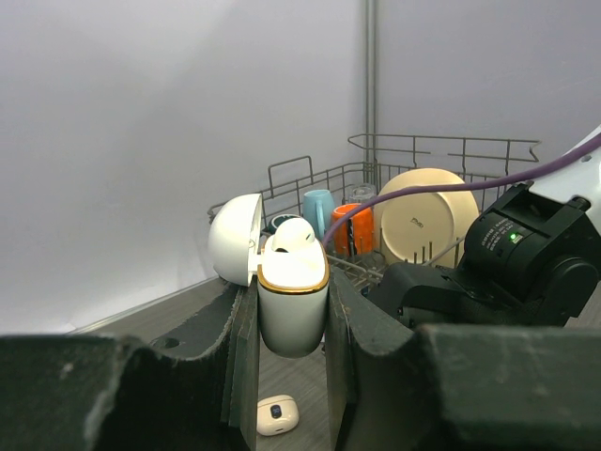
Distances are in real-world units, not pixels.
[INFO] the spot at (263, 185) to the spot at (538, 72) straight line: 60 centimeters
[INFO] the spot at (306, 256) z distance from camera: 12 centimeters
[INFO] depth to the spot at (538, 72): 69 centimeters
